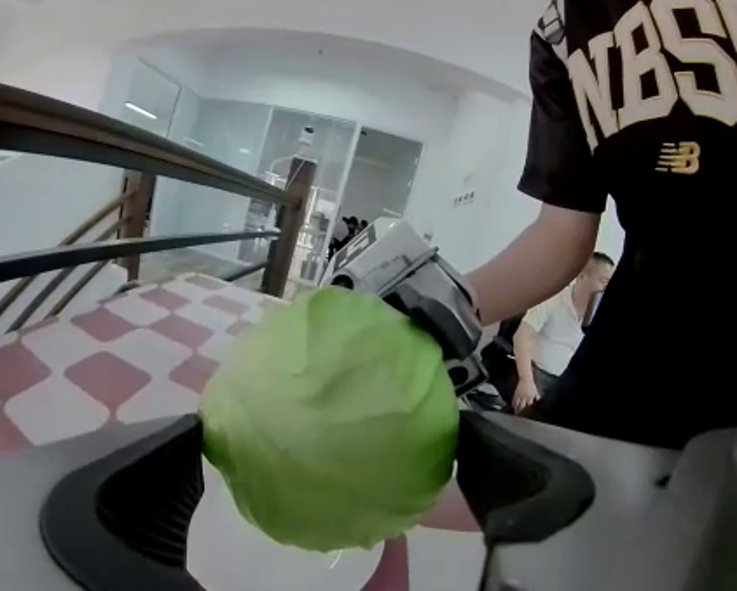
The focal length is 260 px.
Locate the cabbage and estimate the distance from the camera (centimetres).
<330, 415>, 6 cm
